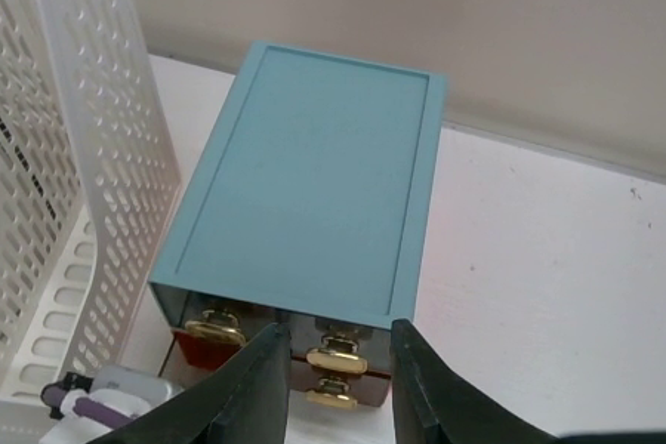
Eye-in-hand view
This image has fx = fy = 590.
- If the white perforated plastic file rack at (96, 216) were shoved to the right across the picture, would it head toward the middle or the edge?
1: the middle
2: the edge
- 1
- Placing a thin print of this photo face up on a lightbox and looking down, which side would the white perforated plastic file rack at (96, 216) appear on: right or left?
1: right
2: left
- 2
